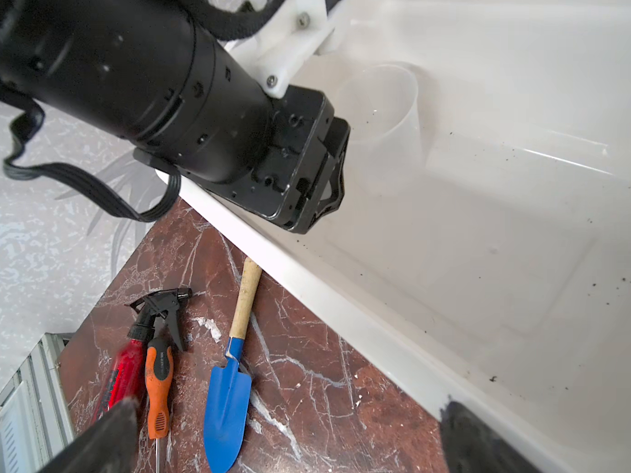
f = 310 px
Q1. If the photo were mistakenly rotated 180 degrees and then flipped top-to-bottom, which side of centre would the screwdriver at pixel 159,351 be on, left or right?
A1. right

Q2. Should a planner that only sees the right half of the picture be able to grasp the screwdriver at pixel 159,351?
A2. no

